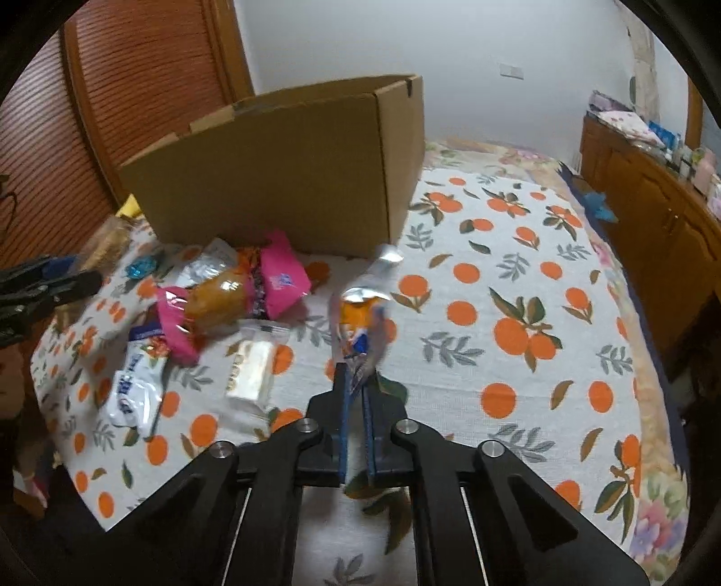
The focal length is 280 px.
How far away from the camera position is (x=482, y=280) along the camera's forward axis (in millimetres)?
182

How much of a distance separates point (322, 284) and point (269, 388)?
0.085 m

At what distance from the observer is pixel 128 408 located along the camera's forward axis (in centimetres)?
13.0

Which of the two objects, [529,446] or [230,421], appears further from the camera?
[230,421]

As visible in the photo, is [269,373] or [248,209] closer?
[269,373]

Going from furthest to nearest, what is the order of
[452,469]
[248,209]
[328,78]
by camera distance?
[328,78] → [248,209] → [452,469]

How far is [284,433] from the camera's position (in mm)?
74

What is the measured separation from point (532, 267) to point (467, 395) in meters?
0.121

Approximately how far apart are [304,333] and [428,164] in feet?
3.448

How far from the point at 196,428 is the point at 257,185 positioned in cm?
17.0

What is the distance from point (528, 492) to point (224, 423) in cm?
15.1

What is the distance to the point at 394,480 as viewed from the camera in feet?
0.211

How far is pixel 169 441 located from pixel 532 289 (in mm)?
265

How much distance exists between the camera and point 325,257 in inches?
8.70

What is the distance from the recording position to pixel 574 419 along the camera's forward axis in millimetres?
105

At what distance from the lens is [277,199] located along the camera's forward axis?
19.0 cm

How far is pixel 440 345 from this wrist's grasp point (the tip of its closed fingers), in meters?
0.056

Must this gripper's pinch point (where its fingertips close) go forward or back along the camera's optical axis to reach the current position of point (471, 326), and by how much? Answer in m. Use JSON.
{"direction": "forward", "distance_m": 0.030}

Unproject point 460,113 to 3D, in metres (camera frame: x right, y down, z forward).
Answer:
(0.755, -1.302, 1.531)

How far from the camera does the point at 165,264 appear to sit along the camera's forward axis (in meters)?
0.259

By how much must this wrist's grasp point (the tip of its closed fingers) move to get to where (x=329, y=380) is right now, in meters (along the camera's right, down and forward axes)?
(-0.014, 0.008, 0.019)

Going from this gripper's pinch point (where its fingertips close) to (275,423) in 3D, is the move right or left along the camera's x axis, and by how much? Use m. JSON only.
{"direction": "left", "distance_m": 0.043}

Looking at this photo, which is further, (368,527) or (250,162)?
(250,162)

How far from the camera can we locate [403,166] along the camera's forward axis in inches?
7.83

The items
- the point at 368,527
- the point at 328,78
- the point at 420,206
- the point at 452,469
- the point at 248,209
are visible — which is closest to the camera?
the point at 452,469

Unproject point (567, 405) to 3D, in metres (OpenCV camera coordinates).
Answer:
(0.119, 0.060, 0.112)

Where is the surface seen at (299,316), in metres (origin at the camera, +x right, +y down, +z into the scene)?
(-0.036, 0.012, 0.184)
